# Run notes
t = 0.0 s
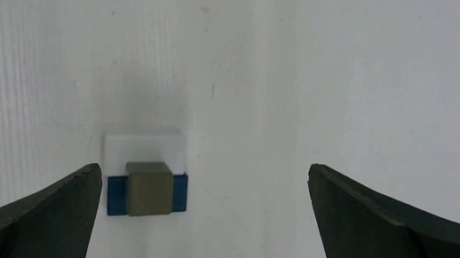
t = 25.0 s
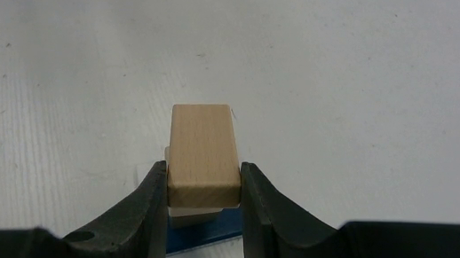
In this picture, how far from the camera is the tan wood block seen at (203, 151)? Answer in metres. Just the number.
0.152

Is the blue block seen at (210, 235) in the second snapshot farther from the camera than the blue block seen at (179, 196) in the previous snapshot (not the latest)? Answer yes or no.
no

